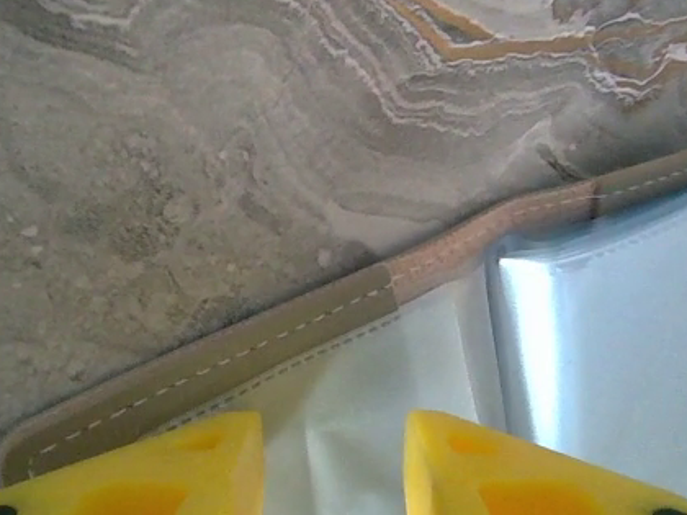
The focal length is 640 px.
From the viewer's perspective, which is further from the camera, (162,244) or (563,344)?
(563,344)

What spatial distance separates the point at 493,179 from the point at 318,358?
43 millimetres

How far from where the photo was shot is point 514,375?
0.12 metres

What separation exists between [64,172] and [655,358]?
110 mm

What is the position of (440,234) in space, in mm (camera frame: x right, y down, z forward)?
(16, -4, 108)

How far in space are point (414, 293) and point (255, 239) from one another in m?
0.03

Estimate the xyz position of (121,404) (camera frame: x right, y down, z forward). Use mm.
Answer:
(-30, 20, 88)

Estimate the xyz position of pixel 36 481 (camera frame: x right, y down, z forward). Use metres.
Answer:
(-0.033, 0.024, 0.070)

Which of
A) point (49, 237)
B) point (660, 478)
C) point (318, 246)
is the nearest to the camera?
point (49, 237)

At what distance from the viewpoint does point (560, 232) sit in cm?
11.3

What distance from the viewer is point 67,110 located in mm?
71

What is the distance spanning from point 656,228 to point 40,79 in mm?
98

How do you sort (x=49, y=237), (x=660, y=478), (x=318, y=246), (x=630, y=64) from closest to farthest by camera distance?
(x=49, y=237), (x=318, y=246), (x=630, y=64), (x=660, y=478)

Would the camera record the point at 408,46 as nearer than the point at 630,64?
Yes

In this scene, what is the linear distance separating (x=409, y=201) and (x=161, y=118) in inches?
1.66

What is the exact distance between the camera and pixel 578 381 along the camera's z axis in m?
0.12

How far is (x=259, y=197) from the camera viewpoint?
8.8 cm

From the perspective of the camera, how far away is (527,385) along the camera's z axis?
0.12 metres

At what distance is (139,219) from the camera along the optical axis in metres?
0.08

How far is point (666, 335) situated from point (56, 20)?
0.12m

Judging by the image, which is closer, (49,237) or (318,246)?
(49,237)

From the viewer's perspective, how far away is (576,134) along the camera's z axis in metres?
0.12

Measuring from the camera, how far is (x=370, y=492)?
0.11 m
